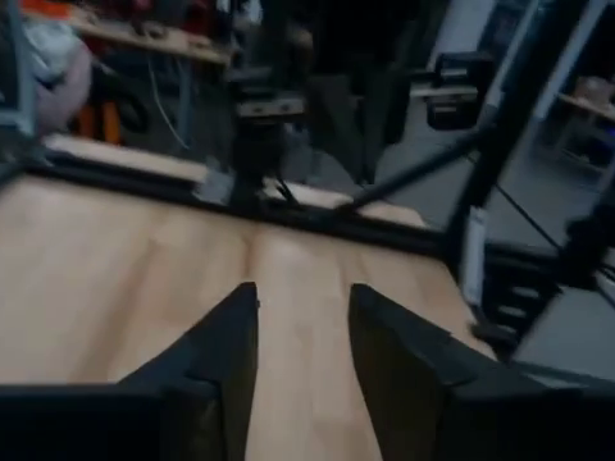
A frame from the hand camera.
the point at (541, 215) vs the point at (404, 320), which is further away the point at (541, 215)
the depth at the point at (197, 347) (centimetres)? ~6.9 centimetres
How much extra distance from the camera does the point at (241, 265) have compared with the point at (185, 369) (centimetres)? ~51.5 centimetres
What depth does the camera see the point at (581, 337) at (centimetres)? ~224.6 centimetres
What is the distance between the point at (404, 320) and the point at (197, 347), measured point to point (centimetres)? ~4.2 centimetres
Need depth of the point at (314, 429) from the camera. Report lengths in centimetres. ~38.4 centimetres
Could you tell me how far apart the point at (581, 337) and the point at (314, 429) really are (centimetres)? ~236.4 centimetres
